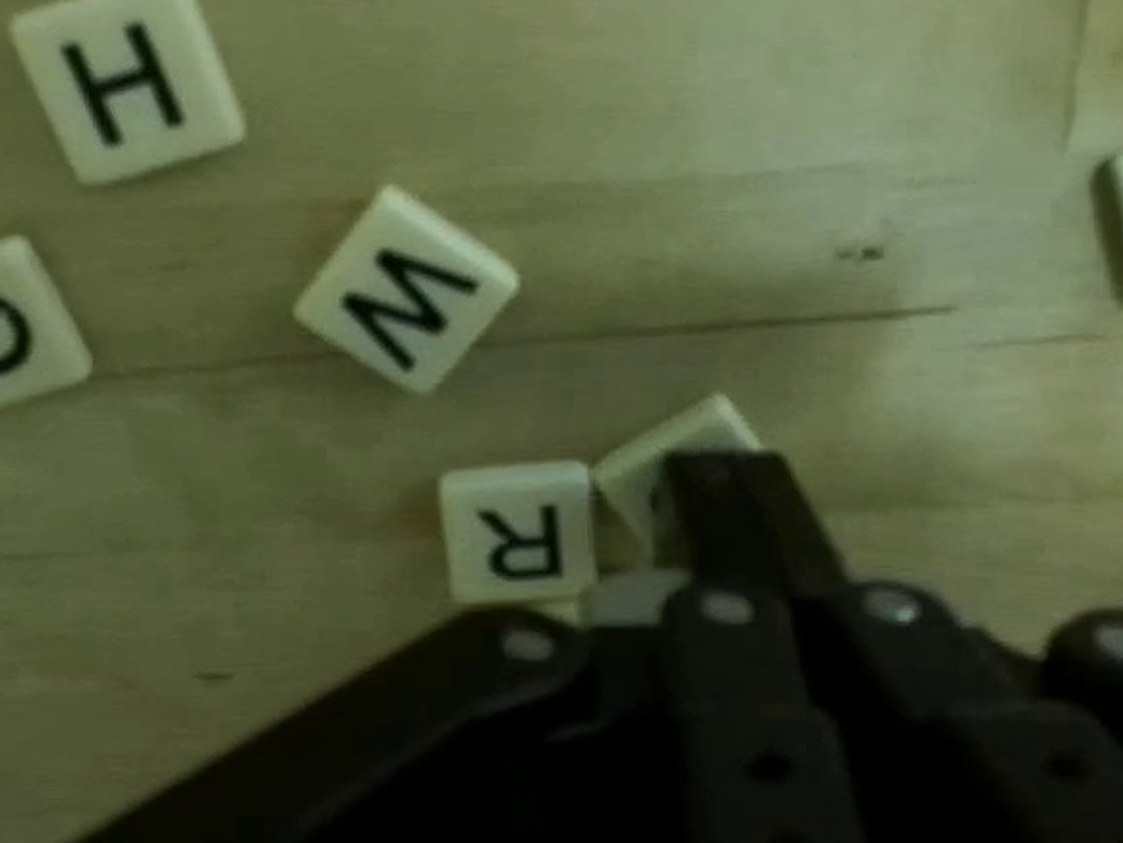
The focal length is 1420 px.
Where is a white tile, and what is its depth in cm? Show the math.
Position in the image: (118, 53)
Opposite edges: (46, 112), (213, 45)
Span in pixels = √((213 − 46)² + (112 − 45)²) = 180 px
Physical span ≈ 1.9 cm
Depth = focal length × physical span / span in pixels = 1420 × 1.9 / 180 = 15.0 cm
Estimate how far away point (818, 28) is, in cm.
14.6
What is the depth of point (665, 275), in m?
0.161
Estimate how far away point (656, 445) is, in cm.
17.2
